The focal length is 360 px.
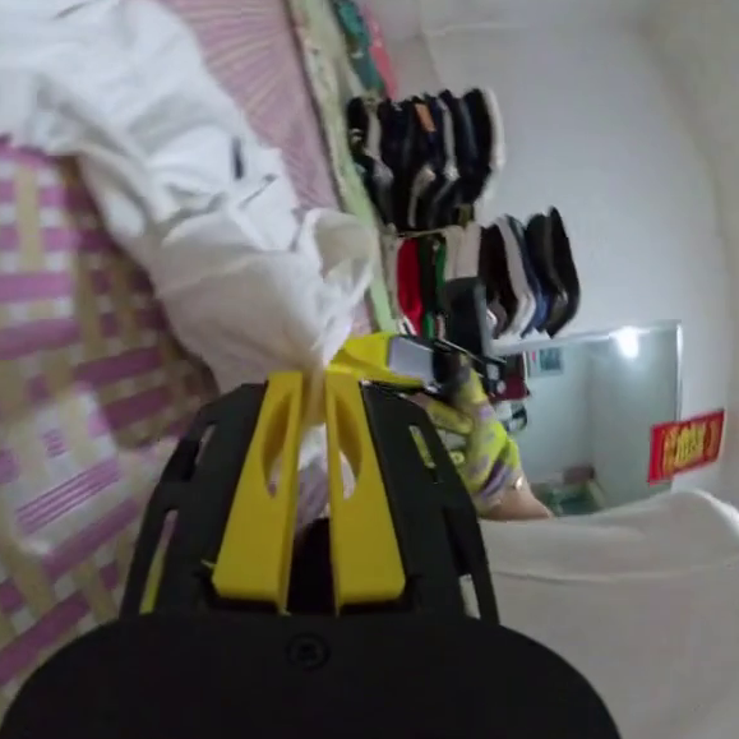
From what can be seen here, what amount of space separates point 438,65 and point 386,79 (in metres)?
0.537

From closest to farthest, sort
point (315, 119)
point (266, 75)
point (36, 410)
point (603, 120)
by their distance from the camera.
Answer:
1. point (36, 410)
2. point (266, 75)
3. point (315, 119)
4. point (603, 120)

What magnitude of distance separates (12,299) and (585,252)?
115.88 inches

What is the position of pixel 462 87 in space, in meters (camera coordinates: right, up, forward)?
(0.736, 2.040, 2.113)

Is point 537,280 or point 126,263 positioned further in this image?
point 537,280

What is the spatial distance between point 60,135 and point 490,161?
1264 millimetres

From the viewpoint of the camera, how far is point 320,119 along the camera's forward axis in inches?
38.17

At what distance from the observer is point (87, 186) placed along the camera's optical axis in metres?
0.193

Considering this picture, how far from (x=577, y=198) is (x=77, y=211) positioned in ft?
9.480

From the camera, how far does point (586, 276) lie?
7.750 ft

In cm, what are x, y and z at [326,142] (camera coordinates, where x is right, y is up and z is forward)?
(-11.6, 68.3, 95.1)

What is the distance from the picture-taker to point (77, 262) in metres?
0.187

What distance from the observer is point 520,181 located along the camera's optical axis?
7.428ft

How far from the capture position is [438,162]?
1092mm

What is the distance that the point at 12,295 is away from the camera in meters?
0.140

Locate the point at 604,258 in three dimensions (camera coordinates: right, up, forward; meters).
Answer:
(1.757, 0.809, 2.294)

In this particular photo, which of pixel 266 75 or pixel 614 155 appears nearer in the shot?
pixel 266 75

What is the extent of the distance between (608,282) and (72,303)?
3003mm

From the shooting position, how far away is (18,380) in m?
0.140

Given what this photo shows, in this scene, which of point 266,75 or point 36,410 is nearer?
point 36,410

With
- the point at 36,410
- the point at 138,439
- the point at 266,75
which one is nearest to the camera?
the point at 36,410

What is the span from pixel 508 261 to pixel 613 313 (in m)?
1.966

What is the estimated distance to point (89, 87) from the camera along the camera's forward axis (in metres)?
0.179
